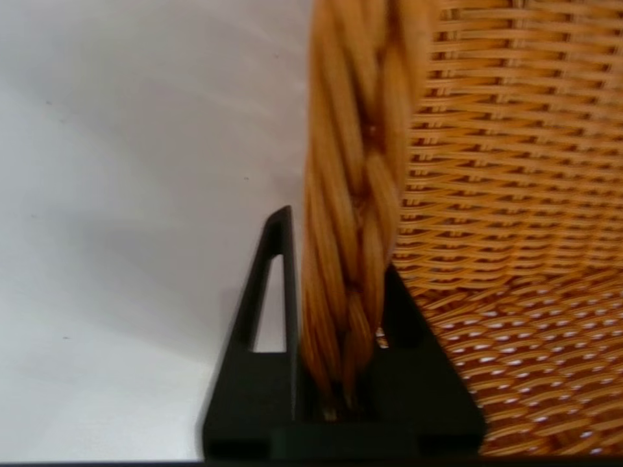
Q: Does the spot at 93,224 sit beyond the 100 millimetres mark from the camera? Answer yes or no.
A: yes
Q: From where this photo was taken, how far away is the spot at 98,312?
A: 158 millimetres
Q: What's the camera's distance to the spot at 223,104?
A: 137 millimetres
Q: depth check: the spot at 145,37 beyond the spot at 67,334? Answer yes or no.
A: no
Q: How far are the spot at 145,37 and the spot at 223,104 from each other?
A: 30 millimetres
Q: Please give distance of the spot at 98,312 from the spot at 235,104.
A: 96 millimetres
Q: camera to the spot at 235,104 distance pls
A: 138 millimetres
Q: Please give distance of the spot at 68,100 from the spot at 93,224.
A: 42 millimetres
